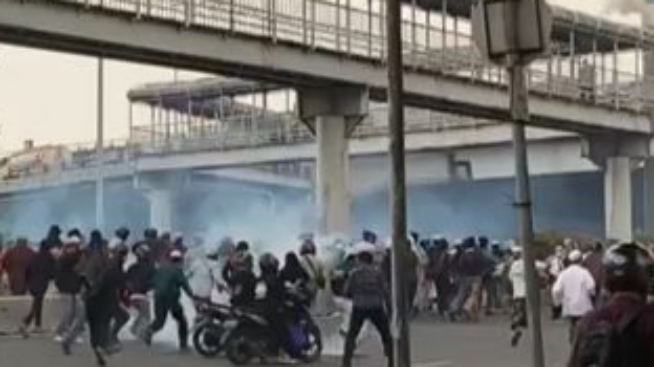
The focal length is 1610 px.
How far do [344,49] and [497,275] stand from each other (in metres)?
7.34

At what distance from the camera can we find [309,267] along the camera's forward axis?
27751 mm

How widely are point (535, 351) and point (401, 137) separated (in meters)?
6.60

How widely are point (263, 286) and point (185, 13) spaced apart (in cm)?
1289

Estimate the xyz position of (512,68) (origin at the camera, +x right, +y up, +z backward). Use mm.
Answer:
(1526, 949, -13312)

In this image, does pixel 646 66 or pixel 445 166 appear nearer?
pixel 646 66

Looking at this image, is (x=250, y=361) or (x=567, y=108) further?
(x=567, y=108)

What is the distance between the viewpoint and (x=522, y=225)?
13.9 m

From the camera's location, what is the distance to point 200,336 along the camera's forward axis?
23.4 metres

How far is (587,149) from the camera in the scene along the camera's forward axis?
57839mm

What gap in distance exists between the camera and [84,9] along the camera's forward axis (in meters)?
31.7

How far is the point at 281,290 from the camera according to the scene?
74.7 ft

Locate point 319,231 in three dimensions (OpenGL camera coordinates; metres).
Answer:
(-0.20, -1.28, -42.85)

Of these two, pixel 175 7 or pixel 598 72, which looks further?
pixel 598 72

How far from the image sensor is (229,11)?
36.0 meters

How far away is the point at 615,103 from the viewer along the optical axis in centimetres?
5388

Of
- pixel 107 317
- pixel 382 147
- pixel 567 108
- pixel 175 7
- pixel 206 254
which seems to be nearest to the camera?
pixel 107 317

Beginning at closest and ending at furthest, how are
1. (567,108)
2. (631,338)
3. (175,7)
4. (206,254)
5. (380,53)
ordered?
(631,338), (206,254), (175,7), (380,53), (567,108)

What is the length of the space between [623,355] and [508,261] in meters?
29.0

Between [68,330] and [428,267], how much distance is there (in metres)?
12.2

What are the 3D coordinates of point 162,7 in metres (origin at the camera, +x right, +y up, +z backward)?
(-3.46, 3.70, -33.84)

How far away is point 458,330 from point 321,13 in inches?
445

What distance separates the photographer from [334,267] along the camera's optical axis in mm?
33113
